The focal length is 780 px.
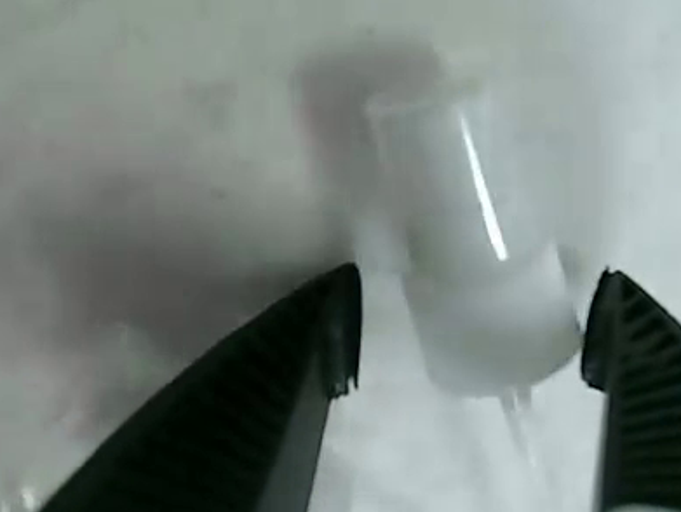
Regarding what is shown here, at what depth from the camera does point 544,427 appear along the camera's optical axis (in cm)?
16.3

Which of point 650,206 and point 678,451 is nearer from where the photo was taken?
point 678,451

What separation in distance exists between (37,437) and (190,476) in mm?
68

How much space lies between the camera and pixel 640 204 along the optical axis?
0.490 feet

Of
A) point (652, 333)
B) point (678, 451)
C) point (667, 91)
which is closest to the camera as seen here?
point (678, 451)

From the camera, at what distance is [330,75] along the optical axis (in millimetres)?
135

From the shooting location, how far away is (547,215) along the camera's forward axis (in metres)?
0.147

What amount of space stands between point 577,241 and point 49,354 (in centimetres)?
9.9

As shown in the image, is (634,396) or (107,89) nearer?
(634,396)

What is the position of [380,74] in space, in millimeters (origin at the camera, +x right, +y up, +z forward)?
(7, 32, 136)

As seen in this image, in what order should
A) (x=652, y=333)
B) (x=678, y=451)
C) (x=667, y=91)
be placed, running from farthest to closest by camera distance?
(x=667, y=91)
(x=652, y=333)
(x=678, y=451)

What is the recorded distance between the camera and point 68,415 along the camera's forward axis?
14.9 cm

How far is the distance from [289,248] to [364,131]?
0.025 meters

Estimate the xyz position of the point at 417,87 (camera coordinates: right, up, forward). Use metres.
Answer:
(0.014, 0.030, 0.138)

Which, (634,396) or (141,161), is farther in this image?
(141,161)

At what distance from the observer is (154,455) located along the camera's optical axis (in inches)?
3.79

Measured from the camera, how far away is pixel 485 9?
135mm

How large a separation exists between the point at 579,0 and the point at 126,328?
0.100 metres

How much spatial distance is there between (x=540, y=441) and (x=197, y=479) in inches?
3.65

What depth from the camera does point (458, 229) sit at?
13.2cm

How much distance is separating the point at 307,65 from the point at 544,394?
8.2 cm

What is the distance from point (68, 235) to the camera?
13.8cm

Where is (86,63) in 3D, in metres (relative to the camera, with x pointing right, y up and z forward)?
(-0.041, 0.031, 0.130)
